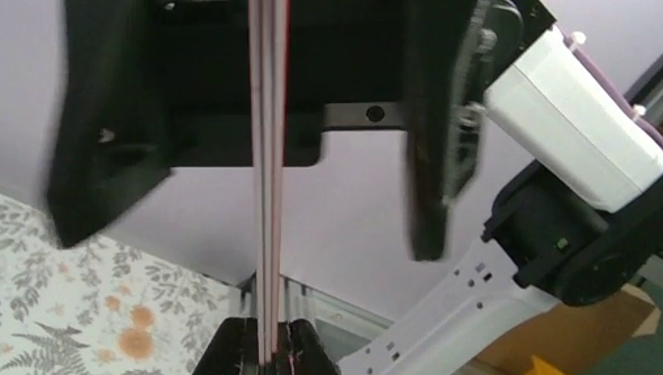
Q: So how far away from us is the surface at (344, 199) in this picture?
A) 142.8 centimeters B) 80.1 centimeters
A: B)
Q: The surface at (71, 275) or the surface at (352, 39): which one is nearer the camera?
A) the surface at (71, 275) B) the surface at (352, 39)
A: B)
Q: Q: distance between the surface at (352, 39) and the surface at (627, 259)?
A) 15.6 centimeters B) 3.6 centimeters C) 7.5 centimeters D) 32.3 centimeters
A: D)
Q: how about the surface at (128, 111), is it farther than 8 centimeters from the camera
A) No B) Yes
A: B)
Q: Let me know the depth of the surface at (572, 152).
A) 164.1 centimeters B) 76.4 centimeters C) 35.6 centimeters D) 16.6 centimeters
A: C)
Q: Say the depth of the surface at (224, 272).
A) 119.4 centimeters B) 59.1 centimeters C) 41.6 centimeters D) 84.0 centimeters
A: D)
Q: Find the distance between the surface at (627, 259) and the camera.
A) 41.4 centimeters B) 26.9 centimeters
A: A)
